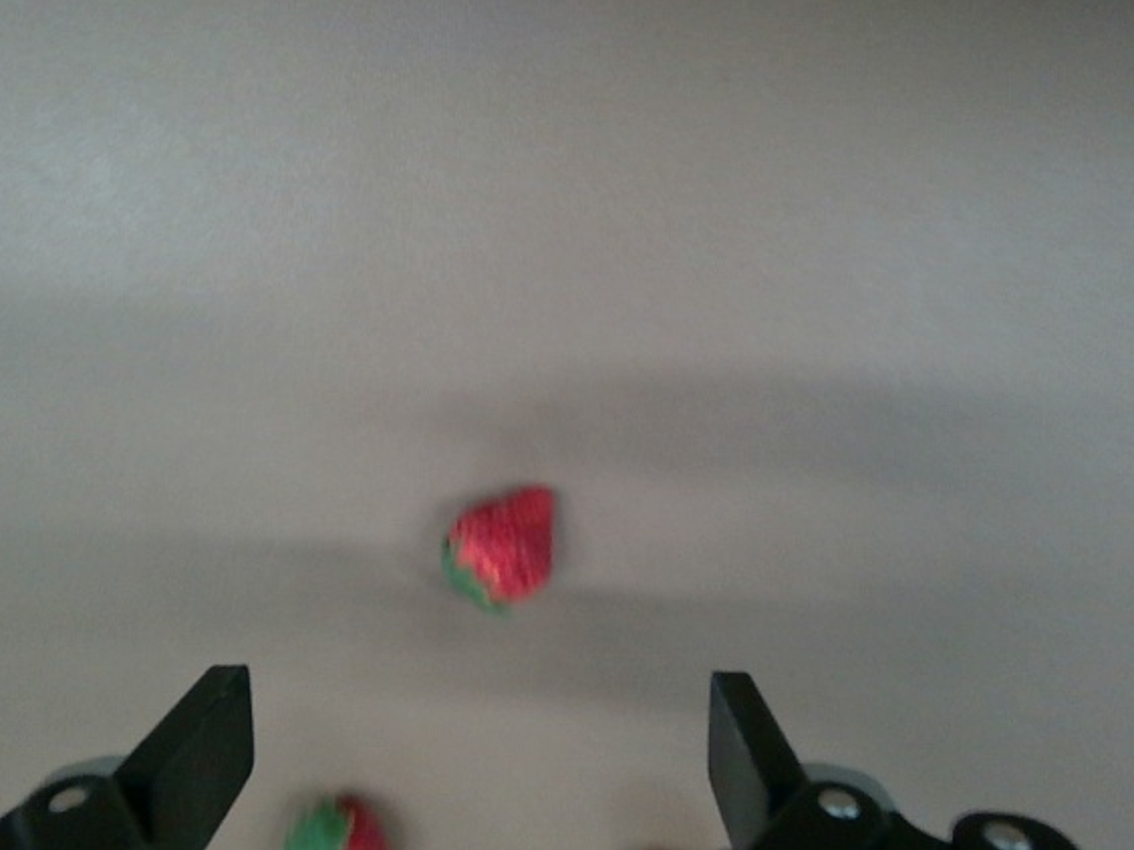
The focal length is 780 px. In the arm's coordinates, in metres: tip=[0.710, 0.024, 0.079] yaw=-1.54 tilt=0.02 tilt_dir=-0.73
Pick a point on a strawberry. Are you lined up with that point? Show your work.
Strawberry: pixel (500, 540)
Going straight down, the gripper lands at: (495, 600)
Offset right in the image ≈ 0.002 m
Offset up in the image ≈ 0.017 m
Image right, in the arm's axes = (cos(yaw), sin(yaw)) = (cos(-1.54), sin(-1.54)) = (0.031, -1.000)
Image up, in the arm's axes = (-sin(yaw), cos(yaw)) = (1.000, 0.031)
Move = offset right · image right + offset up · image up = 0.002 · (0.031, -1.000) + 0.017 · (1.000, 0.031) = (0.017, -0.001) m
Target = tip + move = (0.710, 0.024) + (0.017, -0.001) = (0.727, 0.023) m
Length of the move = √(0.017² + (-0.001)²) = 0.017 m
Lined up (within 0.02 m)? 0.017 < 0.02, so yes
